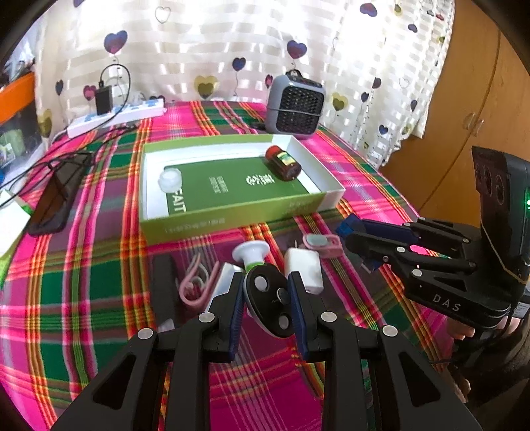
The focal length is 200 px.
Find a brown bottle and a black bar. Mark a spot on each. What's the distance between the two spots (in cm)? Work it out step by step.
Brown bottle: pixel (283, 162), depth ~ 26.8 cm
Black bar: pixel (164, 281), depth ~ 13.4 cm
Offset in the image plane ~ 16.1 cm
Depth offset = 26.8 - 13.4 = 13.4 cm
Straight-line distance = sqrt(offset in the image plane**2 + depth offset**2) = sqrt(16.1**2 + 13.4**2) = 20.9 cm
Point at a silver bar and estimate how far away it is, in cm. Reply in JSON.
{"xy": [225, 278], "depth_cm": 16.5}
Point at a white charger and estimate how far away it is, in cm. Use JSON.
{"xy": [305, 268], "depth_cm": 17.6}
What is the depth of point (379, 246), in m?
0.138
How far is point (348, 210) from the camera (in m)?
0.277
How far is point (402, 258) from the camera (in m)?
0.115
